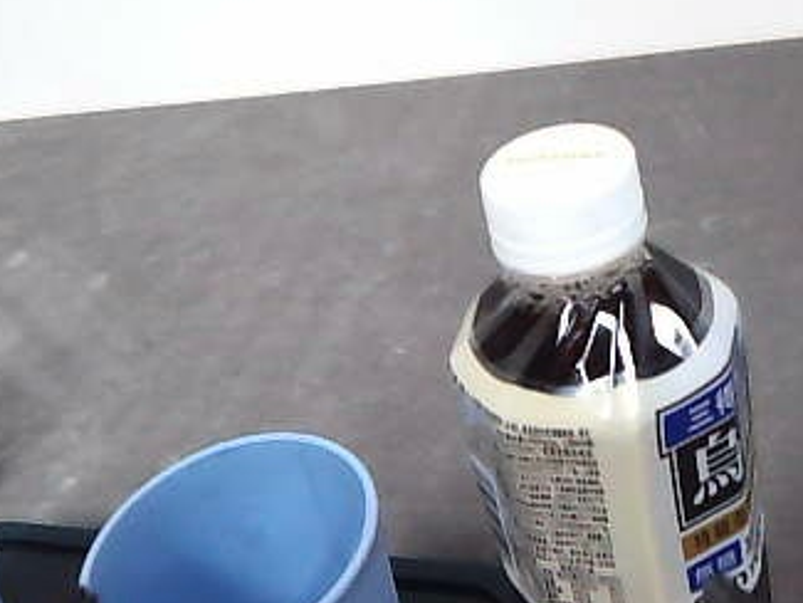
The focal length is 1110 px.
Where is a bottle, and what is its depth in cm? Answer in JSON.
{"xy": [601, 357], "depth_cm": 21.2}
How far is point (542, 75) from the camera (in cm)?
70.4
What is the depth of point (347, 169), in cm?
67.0
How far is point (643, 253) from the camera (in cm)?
22.0
